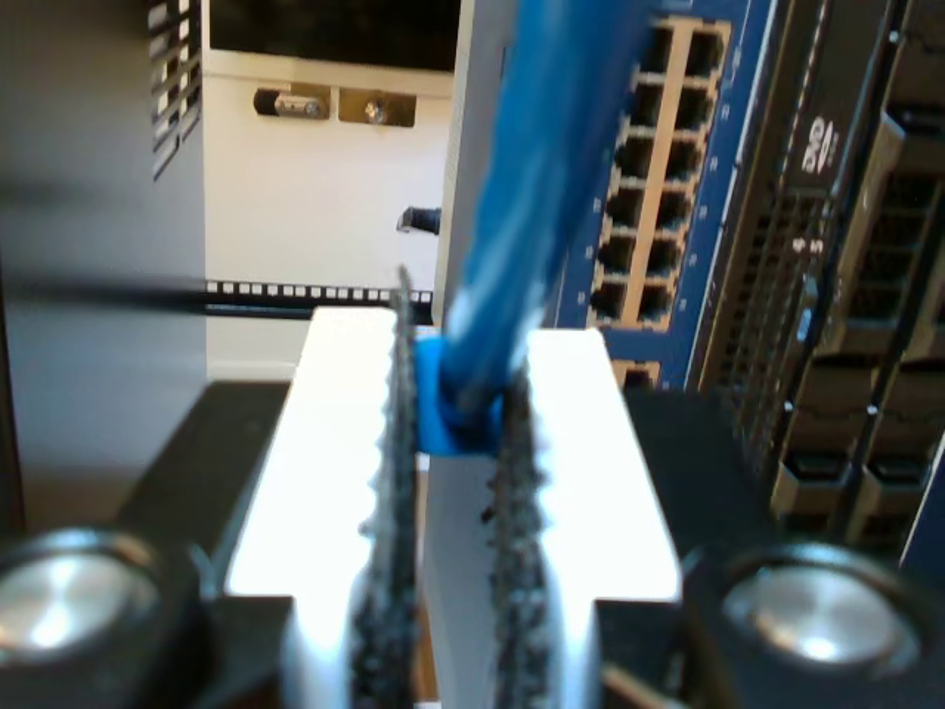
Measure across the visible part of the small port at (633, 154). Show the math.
Physical size ≈ 1.0 cm
Endpoints: (629, 176), (636, 138)
Apparent size = √((636 − 629)² + (176 − 138)²) = 39 px
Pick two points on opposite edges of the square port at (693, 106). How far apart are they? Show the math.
Physical size ≈ 1.1 cm
Endpoints: (690, 130), (697, 89)
Apparent size = √((697 − 690)² + (130 − 89)²) = 42 px
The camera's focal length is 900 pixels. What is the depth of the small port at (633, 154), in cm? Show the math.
Distance from the camera = focal length × physical size ÷ apparent size = 900 × 1.0 ÷ 39 = 23.1 cm
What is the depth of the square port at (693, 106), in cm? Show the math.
Distance from the camera = focal length × physical size ÷ apparent size = 900 × 1.1 ÷ 42 = 23.6 cm
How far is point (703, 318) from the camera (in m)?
0.27
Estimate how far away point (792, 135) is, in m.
0.25
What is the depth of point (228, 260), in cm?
289.6
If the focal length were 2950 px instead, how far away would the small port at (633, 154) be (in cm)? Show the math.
Distance from the camera = focal length × physical size ÷ apparent size = 2950 × 1.0 ÷ 39 = 75.6 cm
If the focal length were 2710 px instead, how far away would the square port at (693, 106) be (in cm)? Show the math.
Distance from the camera = focal length × physical size ÷ apparent size = 2710 × 1.1 ÷ 42 = 71.0 cm
